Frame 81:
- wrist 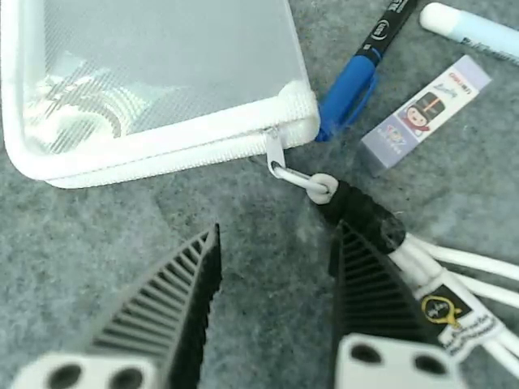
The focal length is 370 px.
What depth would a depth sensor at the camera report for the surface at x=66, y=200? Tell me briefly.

Depth: 17.1 centimetres.

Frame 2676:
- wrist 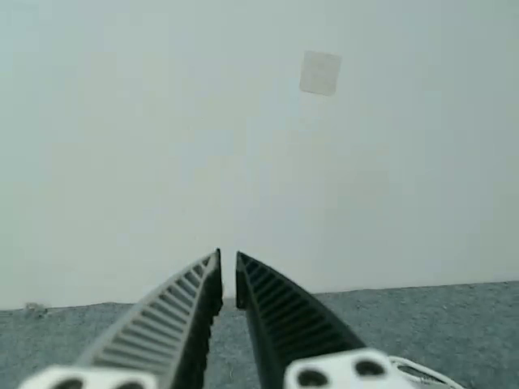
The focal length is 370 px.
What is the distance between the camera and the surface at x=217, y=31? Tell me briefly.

Somewhere near 51.3 centimetres.

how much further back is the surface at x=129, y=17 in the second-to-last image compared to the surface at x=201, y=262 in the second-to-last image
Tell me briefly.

Estimated 6.6 centimetres.

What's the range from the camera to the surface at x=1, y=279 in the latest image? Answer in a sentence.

I'd say 56.2 centimetres.

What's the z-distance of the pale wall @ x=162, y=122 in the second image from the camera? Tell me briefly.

Approximately 53.4 centimetres.

